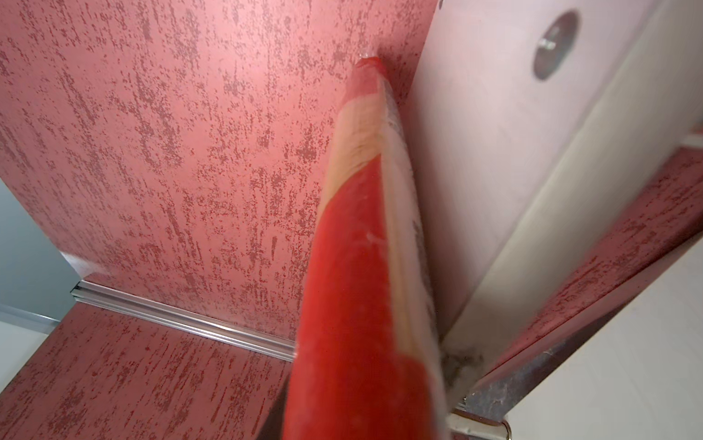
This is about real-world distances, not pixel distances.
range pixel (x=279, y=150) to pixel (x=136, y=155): 0.204 m
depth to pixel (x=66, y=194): 0.491 m
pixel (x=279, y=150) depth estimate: 0.359 m
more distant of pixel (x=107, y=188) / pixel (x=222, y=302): pixel (x=222, y=302)
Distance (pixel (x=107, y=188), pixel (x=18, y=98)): 0.143 m
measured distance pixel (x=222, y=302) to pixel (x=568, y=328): 0.642 m
